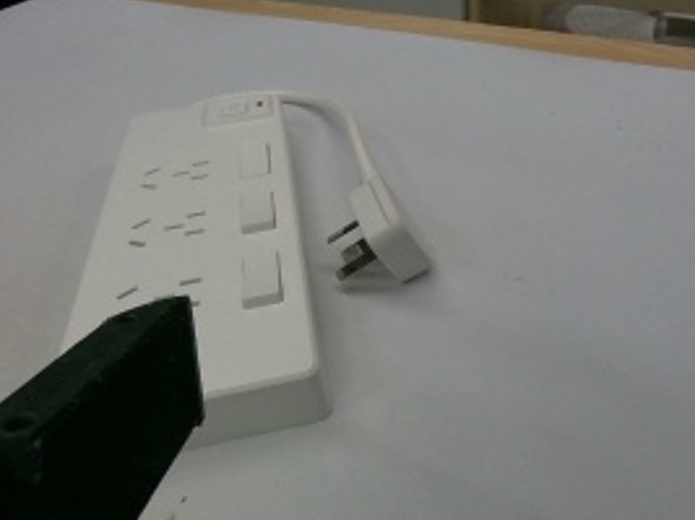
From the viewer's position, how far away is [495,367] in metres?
0.197

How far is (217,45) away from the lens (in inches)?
18.97

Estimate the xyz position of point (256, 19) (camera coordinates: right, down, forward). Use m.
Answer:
(-0.080, -0.216, 0.526)

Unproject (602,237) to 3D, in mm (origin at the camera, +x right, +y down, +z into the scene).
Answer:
(114, -10, 242)

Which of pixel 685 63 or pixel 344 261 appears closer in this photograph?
pixel 344 261

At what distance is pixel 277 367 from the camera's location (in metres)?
0.180

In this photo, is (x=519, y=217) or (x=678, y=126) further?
(x=678, y=126)

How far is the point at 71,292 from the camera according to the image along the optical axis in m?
0.261

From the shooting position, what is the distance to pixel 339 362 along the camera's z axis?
21.0 cm

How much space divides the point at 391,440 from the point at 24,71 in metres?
0.461

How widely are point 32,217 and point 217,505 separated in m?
0.210

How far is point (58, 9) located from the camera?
618 mm

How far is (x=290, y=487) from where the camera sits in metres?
0.174

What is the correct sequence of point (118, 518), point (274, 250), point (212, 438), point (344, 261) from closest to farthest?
point (118, 518), point (212, 438), point (274, 250), point (344, 261)

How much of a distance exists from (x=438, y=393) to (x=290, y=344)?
0.054 meters

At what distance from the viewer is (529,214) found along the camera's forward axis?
26.1 cm

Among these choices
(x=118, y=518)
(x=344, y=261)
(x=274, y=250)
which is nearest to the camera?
(x=118, y=518)

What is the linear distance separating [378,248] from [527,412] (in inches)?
3.20

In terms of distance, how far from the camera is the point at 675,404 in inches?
6.86

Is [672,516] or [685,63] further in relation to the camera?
[685,63]

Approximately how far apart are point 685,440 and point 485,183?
158 mm

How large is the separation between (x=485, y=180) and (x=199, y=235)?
0.468 ft

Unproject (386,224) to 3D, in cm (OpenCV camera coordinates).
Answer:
(1.5, -1.3, 21.5)
